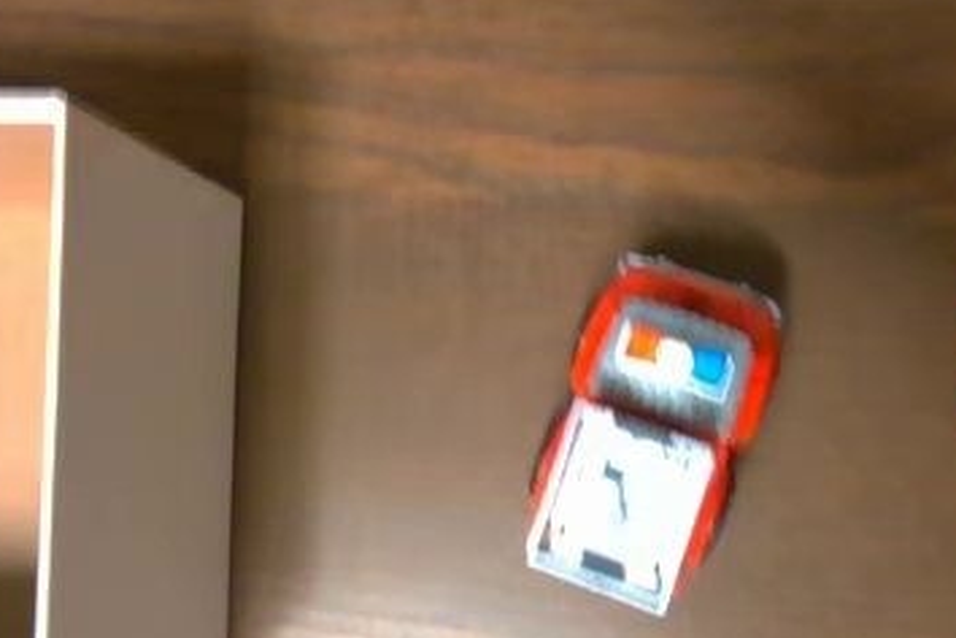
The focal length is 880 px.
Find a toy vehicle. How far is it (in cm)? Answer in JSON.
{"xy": [652, 433], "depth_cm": 22.9}
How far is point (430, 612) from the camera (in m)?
0.32
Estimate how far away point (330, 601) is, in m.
0.32
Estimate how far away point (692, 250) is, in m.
0.30
